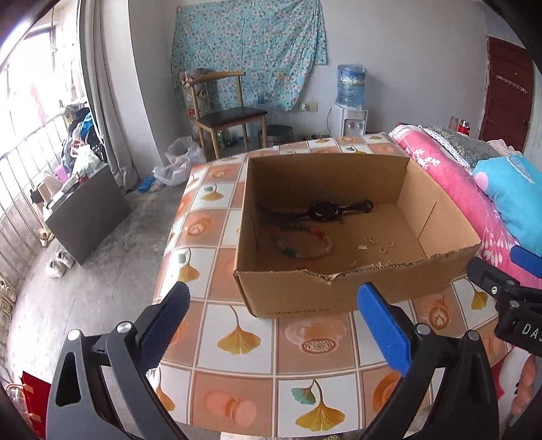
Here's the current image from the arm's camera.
If you measured from the camera, would the black watch seen at (325, 211) or the table seen at (243, 338) be closer?
Answer: the table
How far does pixel (340, 389) lie from the point of view of this shot?
Answer: approx. 16.8 centimetres
Find the distance between the open cardboard box seen at (298, 294) and the camera.
Answer: approx. 19.1 centimetres
Checking: how far is the chair seen at (230, 118) from my camera right now?
Answer: approx. 111.4 centimetres
From the camera, how far is pixel (269, 100)?
Answer: approx. 159.7 centimetres
Which object lies further away from the lens, pixel (130, 133) or pixel (248, 342)?
Answer: pixel (130, 133)
What's the distance to pixel (162, 376) from the camera position?
Answer: approx. 18.0 centimetres
